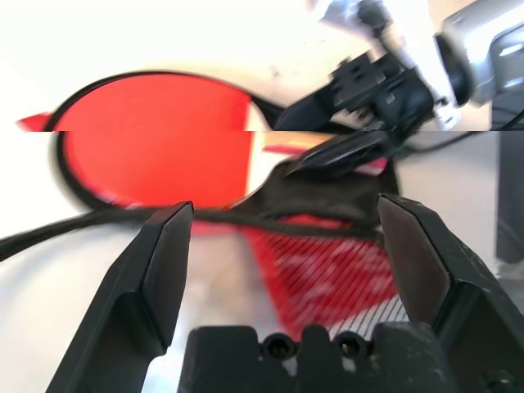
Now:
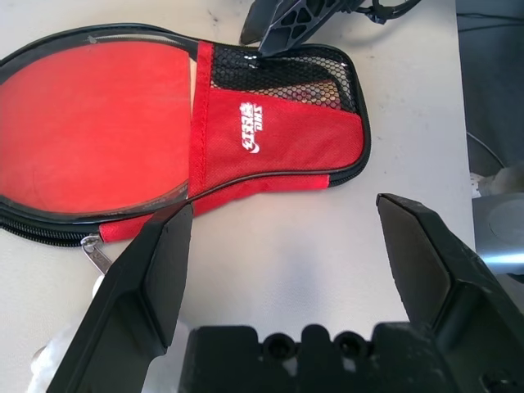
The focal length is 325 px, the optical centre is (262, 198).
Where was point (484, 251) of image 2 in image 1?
hidden
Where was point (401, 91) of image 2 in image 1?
[433, 169]
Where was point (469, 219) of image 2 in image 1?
hidden
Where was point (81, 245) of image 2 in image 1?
hidden
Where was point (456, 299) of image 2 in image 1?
on the gripper
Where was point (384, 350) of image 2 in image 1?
on the gripper
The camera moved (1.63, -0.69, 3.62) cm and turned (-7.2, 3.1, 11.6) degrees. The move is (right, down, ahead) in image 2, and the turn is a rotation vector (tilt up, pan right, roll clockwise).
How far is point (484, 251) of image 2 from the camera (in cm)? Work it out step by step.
Match in image 1: hidden, so can't triangulate
Estimated depth ≈ 35.5 cm
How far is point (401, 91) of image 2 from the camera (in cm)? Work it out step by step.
Match in image 1: (433, 169)
Lens distortion: small
With the camera's turn undone = (433, 169) rotated by (7.2, -3.1, -11.6) degrees = (402, 96)
Parallax in y = 96 − 91 = 5 px, too small to triangulate
Estimated depth ≈ 26.9 cm
